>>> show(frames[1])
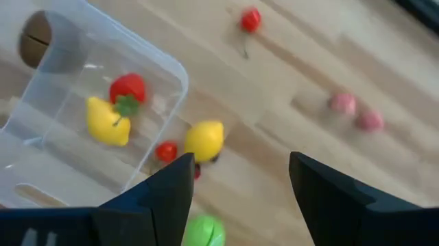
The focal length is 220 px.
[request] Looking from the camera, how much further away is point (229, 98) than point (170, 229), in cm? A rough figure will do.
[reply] 21 cm
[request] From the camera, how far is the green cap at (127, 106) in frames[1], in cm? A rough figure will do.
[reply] 26 cm
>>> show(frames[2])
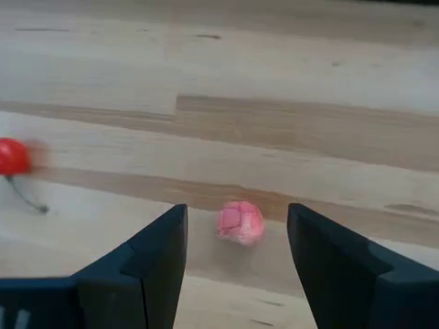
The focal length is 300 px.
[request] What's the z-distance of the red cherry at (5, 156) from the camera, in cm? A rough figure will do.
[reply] 19 cm
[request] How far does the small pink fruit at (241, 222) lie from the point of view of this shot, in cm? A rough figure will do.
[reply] 17 cm
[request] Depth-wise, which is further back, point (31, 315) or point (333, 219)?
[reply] Point (333, 219)
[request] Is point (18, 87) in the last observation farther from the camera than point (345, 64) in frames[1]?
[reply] No
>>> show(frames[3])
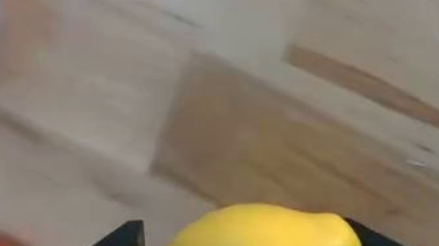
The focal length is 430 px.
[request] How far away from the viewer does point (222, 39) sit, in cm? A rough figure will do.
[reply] 11 cm
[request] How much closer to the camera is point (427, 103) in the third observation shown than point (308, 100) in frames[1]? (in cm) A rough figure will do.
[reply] 19 cm
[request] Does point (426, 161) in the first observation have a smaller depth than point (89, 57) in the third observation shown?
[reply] No
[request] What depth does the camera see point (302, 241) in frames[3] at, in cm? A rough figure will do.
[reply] 8 cm
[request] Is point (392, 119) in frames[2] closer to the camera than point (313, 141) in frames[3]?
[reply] No
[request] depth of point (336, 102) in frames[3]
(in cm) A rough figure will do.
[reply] 11 cm
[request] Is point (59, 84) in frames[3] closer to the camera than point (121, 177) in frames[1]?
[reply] Yes
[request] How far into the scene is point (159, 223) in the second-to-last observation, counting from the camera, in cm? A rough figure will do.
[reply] 9 cm
